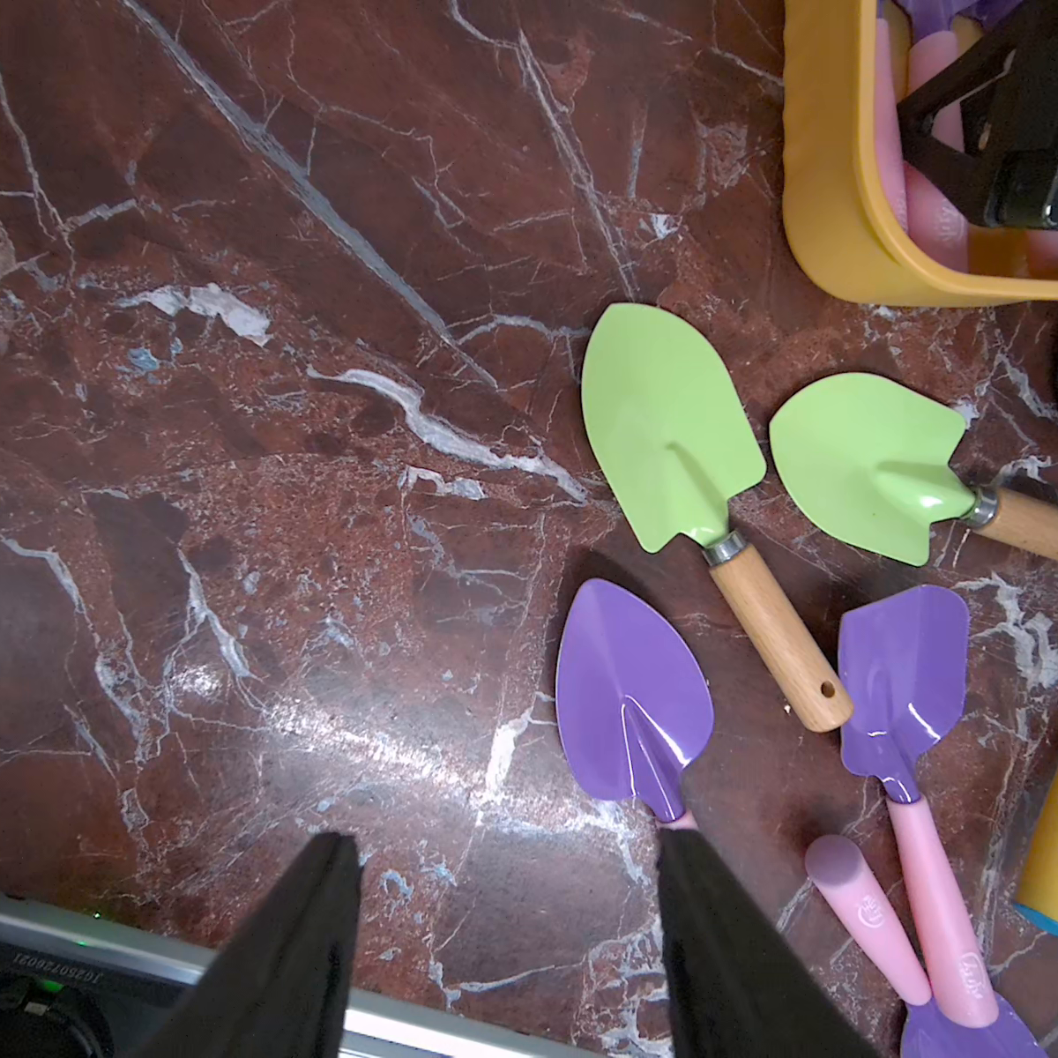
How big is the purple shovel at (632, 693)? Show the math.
True size ≈ 8.4 cm
Edges: (596, 799), (660, 615)
Size in the image = √((660 − 596)² + (799 − 615)²) = 195 px
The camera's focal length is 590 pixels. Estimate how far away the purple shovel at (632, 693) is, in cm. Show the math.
Depth = focal length × true size / size in the image = 590 × 8.4 / 195 = 25.4 cm
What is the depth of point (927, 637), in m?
0.274
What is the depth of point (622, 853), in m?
0.279
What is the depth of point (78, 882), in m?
0.241
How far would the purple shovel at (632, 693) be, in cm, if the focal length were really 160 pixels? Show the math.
Depth = focal length × true size / size in the image = 160 × 8.4 / 195 = 6.9 cm
